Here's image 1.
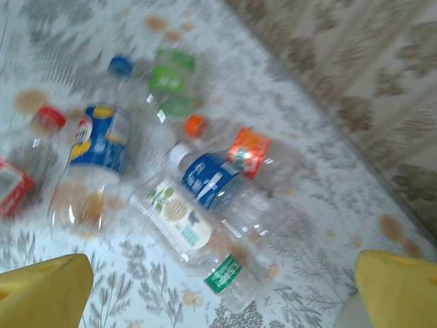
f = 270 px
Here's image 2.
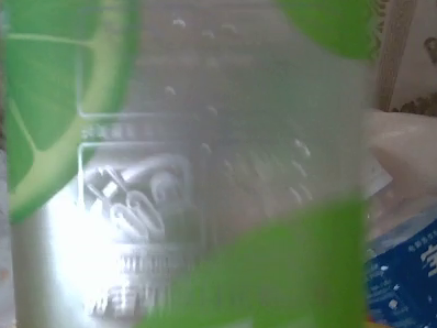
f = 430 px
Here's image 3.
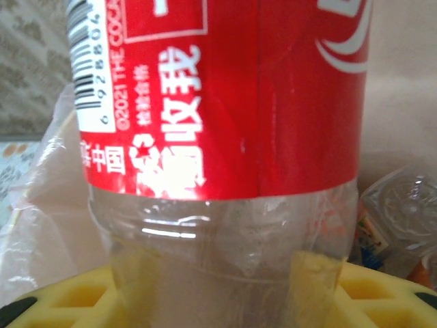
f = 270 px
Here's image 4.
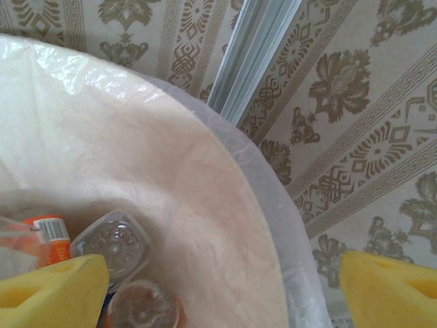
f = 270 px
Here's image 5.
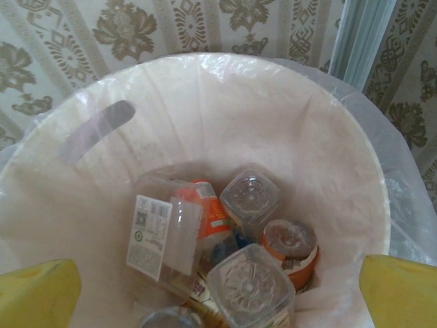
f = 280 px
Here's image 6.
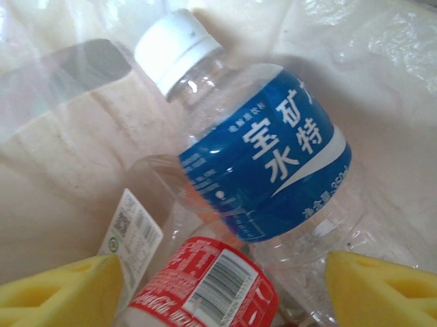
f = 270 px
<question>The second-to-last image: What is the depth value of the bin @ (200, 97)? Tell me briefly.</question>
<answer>The depth is 0.292 m.</answer>
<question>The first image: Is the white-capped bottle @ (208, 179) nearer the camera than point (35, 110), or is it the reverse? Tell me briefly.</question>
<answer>The white-capped bottle @ (208, 179), by the look of it.</answer>
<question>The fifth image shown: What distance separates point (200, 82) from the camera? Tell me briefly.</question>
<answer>About 0.277 m from the camera.</answer>
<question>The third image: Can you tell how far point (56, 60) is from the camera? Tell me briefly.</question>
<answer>Somewhere near 0.435 m.</answer>
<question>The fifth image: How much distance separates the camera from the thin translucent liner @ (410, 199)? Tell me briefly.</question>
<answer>The depth is 0.156 m.</answer>
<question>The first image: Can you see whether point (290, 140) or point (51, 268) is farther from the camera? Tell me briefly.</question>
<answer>Point (290, 140) lies farther out.</answer>
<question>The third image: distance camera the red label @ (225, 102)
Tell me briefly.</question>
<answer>Approximately 0.052 m.</answer>
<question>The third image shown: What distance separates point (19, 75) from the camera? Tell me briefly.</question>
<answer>0.490 m from the camera.</answer>
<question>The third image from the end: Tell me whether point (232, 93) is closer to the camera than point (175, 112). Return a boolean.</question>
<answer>False</answer>
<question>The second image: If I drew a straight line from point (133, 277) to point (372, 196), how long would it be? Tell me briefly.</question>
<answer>Close to 0.163 m.</answer>
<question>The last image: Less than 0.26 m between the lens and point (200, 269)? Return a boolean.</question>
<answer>True</answer>
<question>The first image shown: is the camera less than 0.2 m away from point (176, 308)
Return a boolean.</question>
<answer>False</answer>
